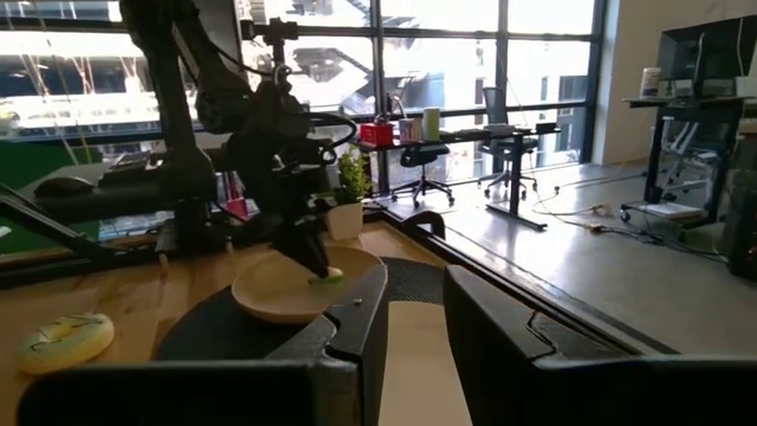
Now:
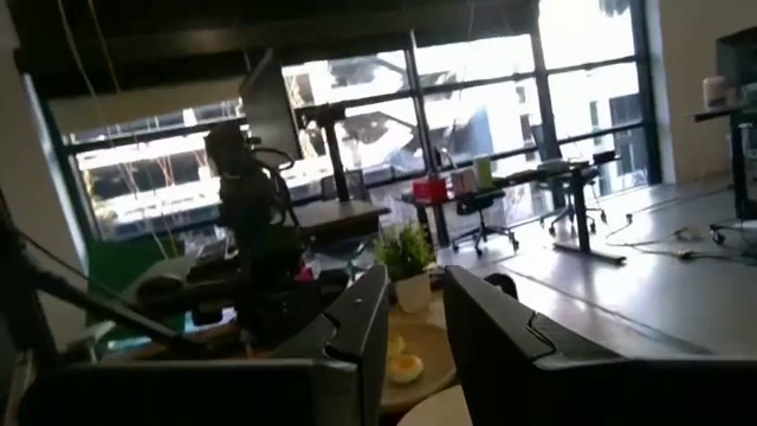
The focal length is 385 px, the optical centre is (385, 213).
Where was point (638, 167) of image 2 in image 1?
[572, 146]
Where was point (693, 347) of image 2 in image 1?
[590, 308]
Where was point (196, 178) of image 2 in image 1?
[122, 89]
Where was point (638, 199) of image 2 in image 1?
[567, 174]
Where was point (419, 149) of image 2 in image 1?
[371, 96]
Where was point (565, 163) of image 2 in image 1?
[510, 128]
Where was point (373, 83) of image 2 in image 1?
[332, 17]
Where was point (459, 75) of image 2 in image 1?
[423, 24]
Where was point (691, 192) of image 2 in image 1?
[612, 174]
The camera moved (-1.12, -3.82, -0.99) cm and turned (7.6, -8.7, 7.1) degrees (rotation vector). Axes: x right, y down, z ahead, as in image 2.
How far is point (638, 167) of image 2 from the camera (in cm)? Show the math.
In image 1: (572, 146)
Lens distortion: small
With the camera's turn undone = (572, 146) rotated by (-7.6, 8.7, -7.1) degrees = (638, 166)
Parallax in y = 166 - 167 = -1 px, too small to triangulate
Depth ≈ 466.3 cm
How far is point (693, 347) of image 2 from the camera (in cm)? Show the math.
In image 1: (590, 308)
Lens distortion: small
With the camera's turn undone = (590, 308) rotated by (-7.6, 8.7, -7.1) degrees = (699, 343)
Parallax in x = 699 - 693 = 6 px, too small to triangulate
Depth ≈ 184.7 cm
